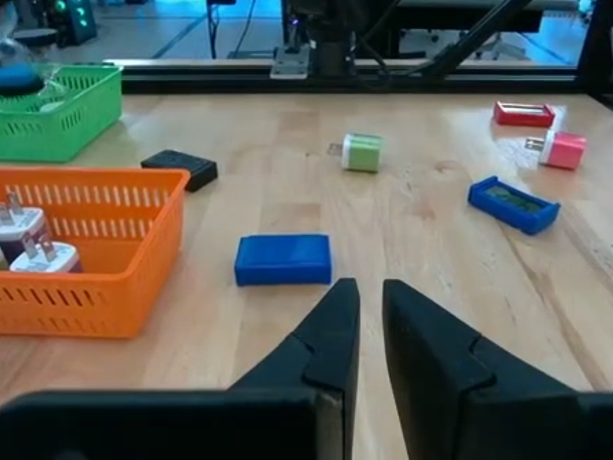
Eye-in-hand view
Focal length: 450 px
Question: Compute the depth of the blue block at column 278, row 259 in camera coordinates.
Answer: 11.3 inches or so.

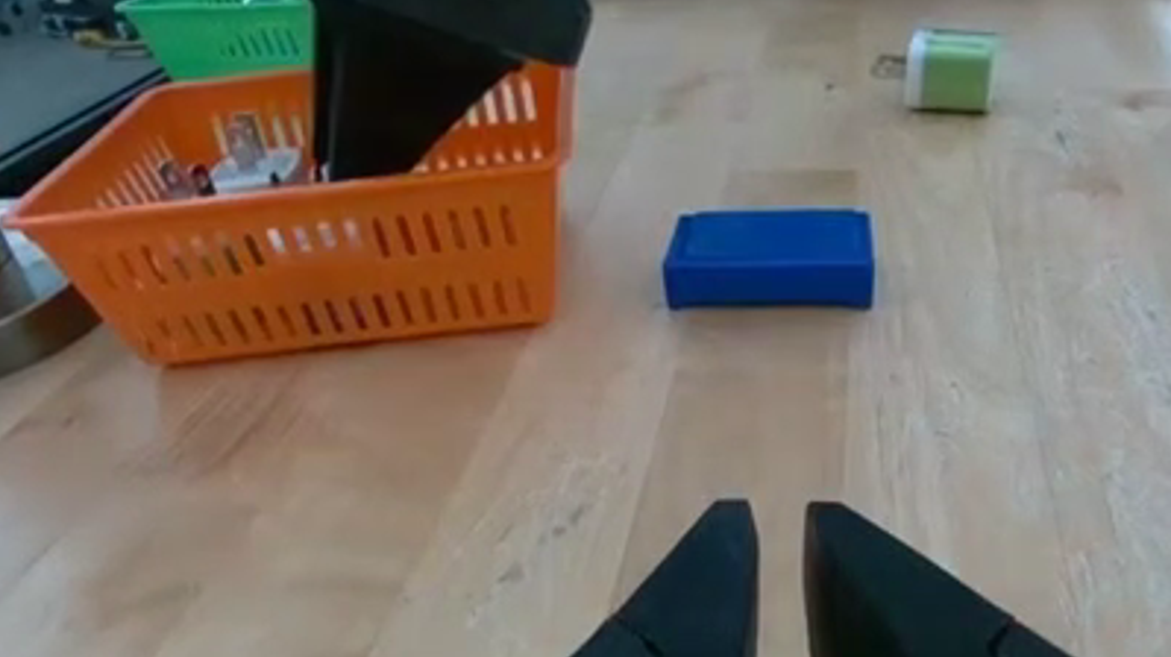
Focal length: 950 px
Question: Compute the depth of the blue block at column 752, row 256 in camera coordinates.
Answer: 11.0 inches or so.

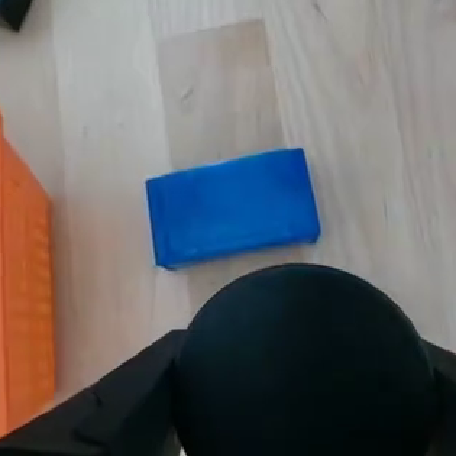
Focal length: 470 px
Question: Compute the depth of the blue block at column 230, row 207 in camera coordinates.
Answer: 6.6 inches or so.

